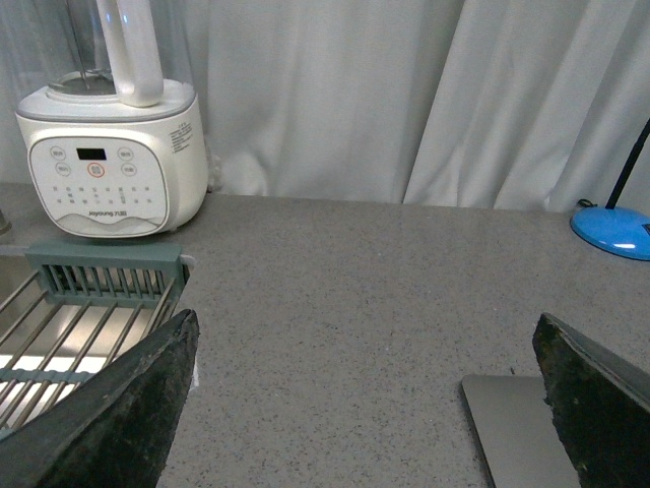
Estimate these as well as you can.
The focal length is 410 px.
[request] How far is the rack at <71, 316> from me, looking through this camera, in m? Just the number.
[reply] 0.544
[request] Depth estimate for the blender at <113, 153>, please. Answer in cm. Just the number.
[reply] 46.4
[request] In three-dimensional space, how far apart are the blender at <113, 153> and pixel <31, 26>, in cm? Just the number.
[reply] 21.4
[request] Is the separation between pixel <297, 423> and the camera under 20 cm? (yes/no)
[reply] no
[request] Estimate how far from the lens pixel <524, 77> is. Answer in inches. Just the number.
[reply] 23.7
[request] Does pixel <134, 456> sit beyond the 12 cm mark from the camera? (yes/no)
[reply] no
